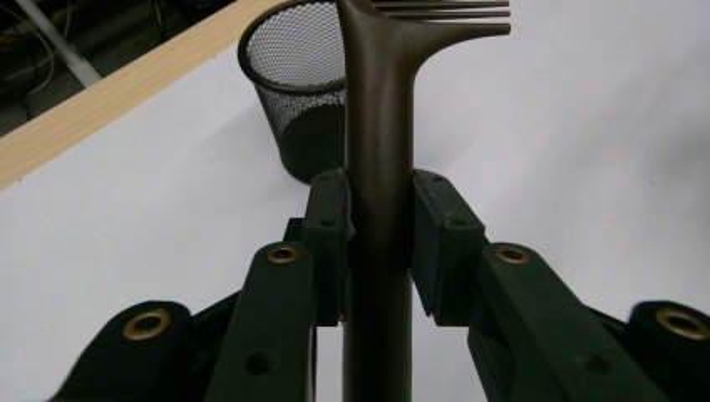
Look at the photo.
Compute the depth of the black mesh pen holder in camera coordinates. Approximately 0.258 metres.
